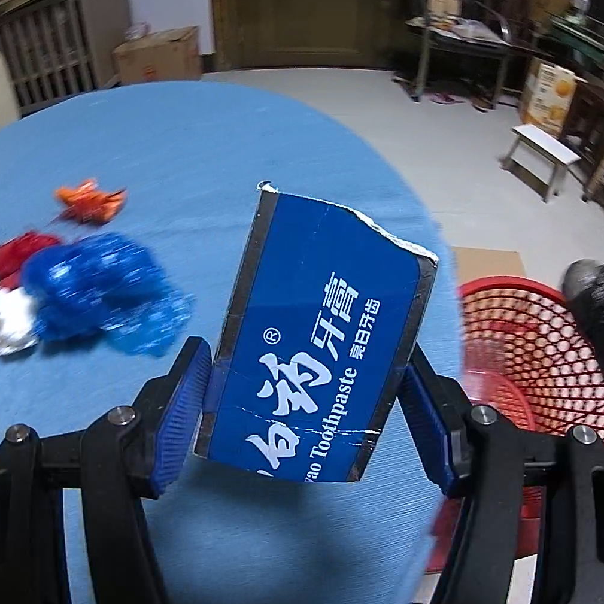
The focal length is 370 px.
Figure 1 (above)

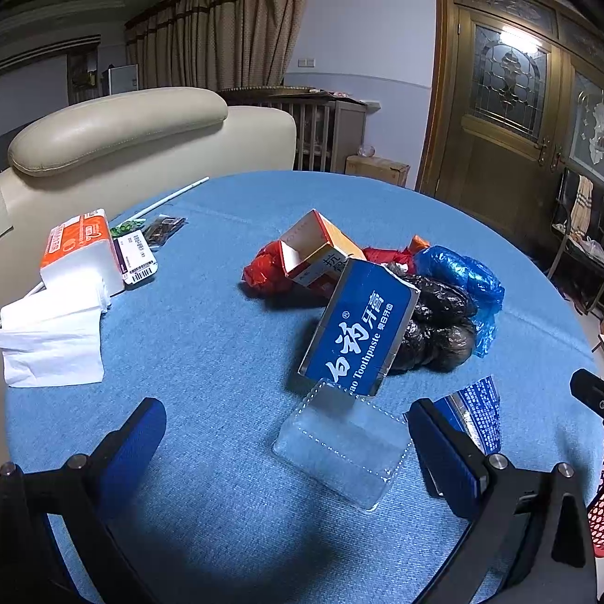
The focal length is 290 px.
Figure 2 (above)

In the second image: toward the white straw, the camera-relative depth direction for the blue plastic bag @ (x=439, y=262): farther
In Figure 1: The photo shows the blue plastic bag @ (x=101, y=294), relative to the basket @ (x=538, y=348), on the left.
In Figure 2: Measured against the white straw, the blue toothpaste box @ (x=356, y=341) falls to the right in the image.
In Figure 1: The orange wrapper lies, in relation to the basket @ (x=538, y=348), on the left side of it in the image.
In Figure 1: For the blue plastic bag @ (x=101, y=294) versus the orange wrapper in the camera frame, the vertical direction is down.
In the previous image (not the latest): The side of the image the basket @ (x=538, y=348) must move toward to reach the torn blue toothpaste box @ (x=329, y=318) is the left.
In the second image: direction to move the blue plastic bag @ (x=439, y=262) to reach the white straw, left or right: left
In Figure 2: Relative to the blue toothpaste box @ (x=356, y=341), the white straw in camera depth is farther.
